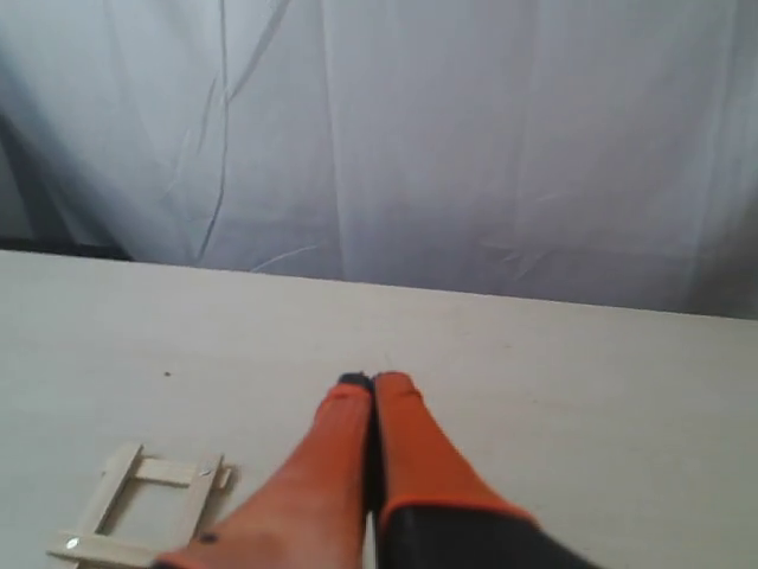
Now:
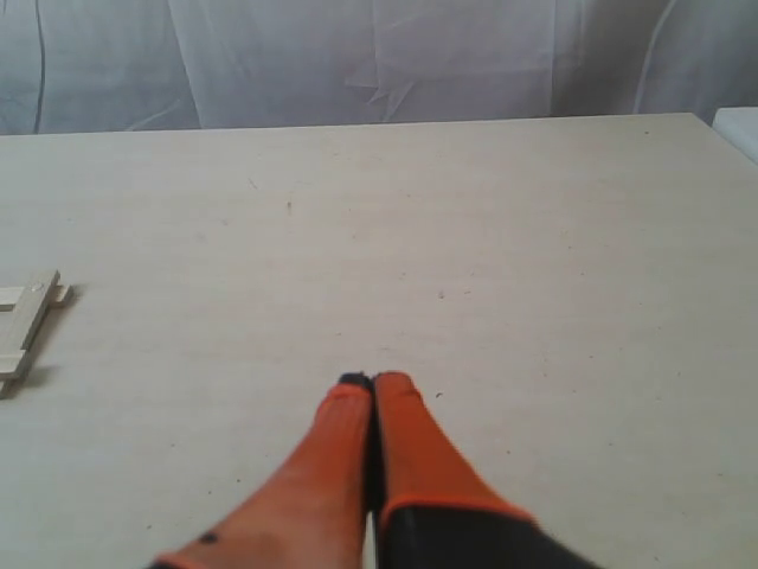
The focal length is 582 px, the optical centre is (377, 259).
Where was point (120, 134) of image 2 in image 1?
[277, 278]
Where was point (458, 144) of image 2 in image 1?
[590, 340]
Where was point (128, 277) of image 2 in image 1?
[278, 464]
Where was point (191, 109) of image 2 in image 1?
[337, 247]
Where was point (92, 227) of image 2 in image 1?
[251, 393]
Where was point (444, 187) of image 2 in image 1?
[573, 399]
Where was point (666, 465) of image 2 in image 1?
out of view
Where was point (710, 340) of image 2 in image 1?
out of view
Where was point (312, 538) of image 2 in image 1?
on the gripper
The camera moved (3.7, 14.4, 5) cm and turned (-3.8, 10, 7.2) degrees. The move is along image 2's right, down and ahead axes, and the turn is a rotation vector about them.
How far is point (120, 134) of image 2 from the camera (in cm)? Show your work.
Same point in image 1: (277, 278)
Lens distortion: small
With the camera's turn undone = (277, 278) rotated by (3.8, -10, -7.2) degrees = (169, 259)
Parallax in y = 259 - 134 = 125 px
Pixels from centre = 259 - 259 = 0 px
Depth = (focal length × move down - pixels from centre × move ahead) / parallax = (582 × 14.4 - 0 × 5) / 125 = (8380.8 - 0) / 125 = 8380.8 / 125 = 67.0 cm
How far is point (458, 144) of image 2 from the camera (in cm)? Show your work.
Same point in image 1: (590, 340)
Lens distortion: small
With the camera's turn undone = (590, 340) rotated by (3.8, -10, -7.2) degrees = (486, 278)
Parallax in y = 278 - 144 = 134 px
Pixels from centre = 278 - 259 = 19 px
Depth = (focal length × move down - pixels from centre × move ahead) / parallax = (582 × 14.4 - 19 × 5) / 134 = (8380.8 - 95) / 134 = 8285.8 / 134 = 61.8 cm
